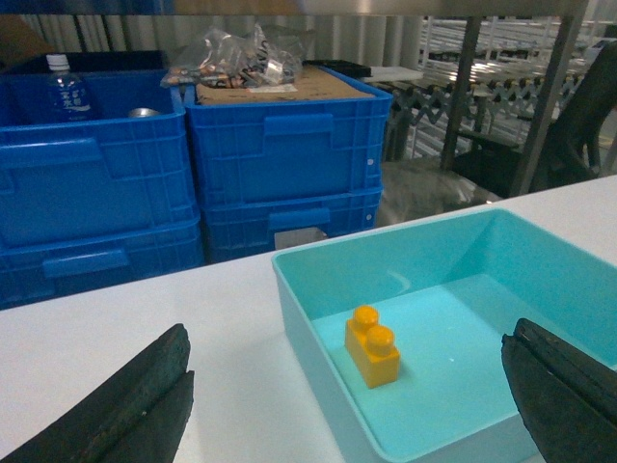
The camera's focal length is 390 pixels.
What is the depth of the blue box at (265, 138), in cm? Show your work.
Actual size ≈ 30.1 cm
Endpoints: (193, 147), (383, 126)
Apparent size = √((383 - 193)² + (147 - 126)²) = 191 px
Depth = focal length · actual size / apparent size = 390 · 30.1 / 191 = 61.5 cm
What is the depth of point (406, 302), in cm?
48.4
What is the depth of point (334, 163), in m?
0.636
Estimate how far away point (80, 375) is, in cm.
39.5
